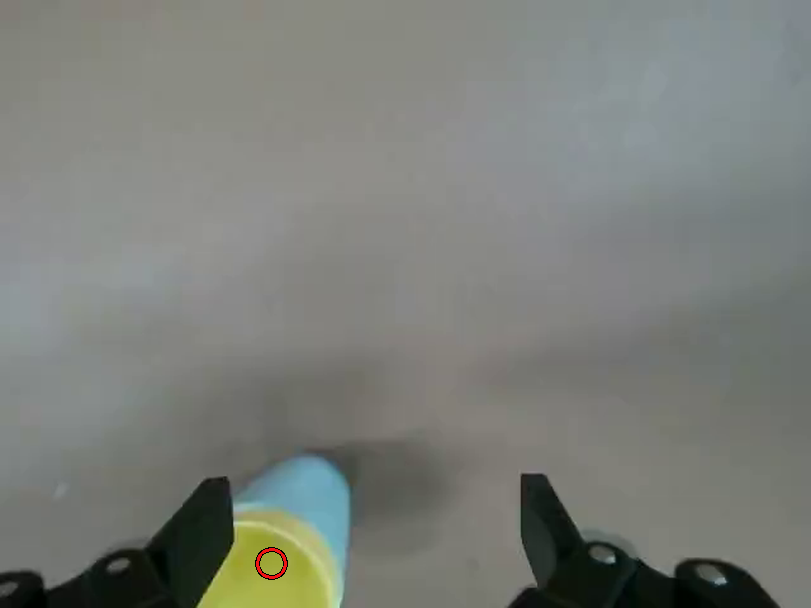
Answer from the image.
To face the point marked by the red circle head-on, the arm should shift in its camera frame down.
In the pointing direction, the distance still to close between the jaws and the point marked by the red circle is 5.2 centimeters.
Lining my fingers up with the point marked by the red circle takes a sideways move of 5.1 centimeters to the left.
